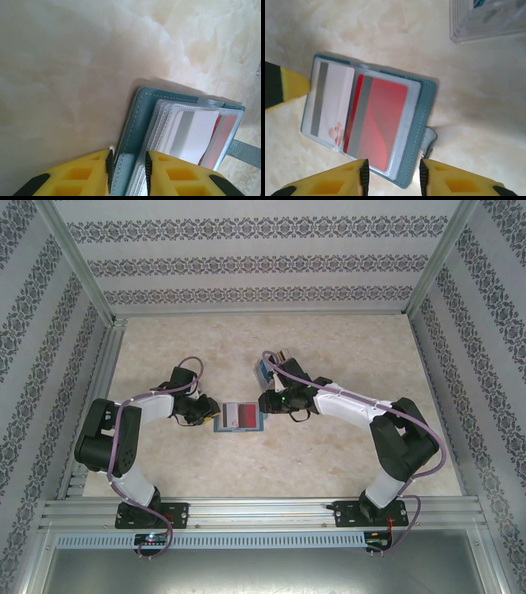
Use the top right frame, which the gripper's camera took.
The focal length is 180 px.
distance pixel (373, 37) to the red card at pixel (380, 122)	9 centimetres
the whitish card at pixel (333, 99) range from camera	19 centimetres
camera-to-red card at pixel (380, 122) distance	17 centimetres
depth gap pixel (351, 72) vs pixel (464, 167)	4 centimetres
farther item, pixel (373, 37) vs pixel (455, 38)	pixel (373, 37)
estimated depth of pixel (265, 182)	28 centimetres
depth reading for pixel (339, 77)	19 centimetres
